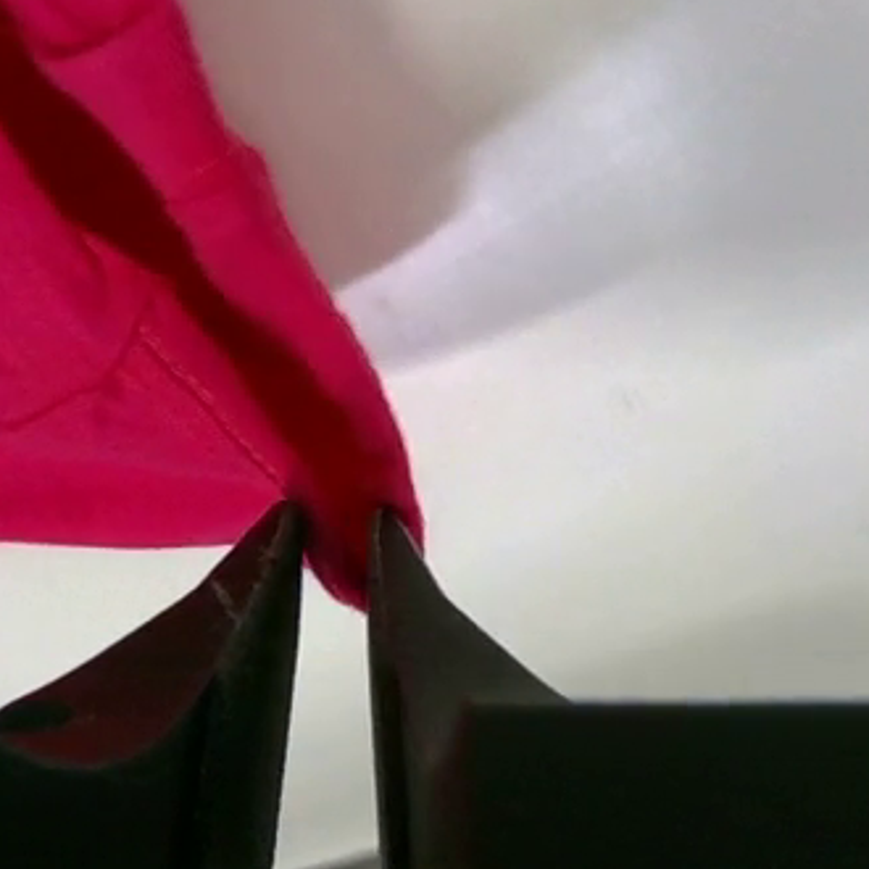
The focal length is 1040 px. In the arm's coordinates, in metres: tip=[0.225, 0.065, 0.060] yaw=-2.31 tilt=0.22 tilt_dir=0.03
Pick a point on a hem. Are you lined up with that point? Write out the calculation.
Hem: pixel (251, 256)
Spot straight below the gripper: (359, 424)
Gap right in the image: about -0.020 m
Gap up in the image: about 0.020 m
Image right, in the arm's axes = (cos(yaw), sin(yaw)) = (cos(-2.31), sin(-2.31)) = (-0.674, -0.739)
Image up, in the arm's axes = (-sin(yaw), cos(yaw)) = (0.739, -0.674)
Move = gap right * image right + gap up * image up = -0.020 * (-0.674, -0.739) + 0.020 * (0.739, -0.674) = (0.028, 0.001) m
New position = tip + move = (0.225, 0.065) + (0.028, 0.001) = (0.253, 0.066) m
Length of the move = sqrt(0.028^2 + 0.001^2) = 0.028 m
Lined up (within 0.02 m)? 0.028 >= 0.02, so no
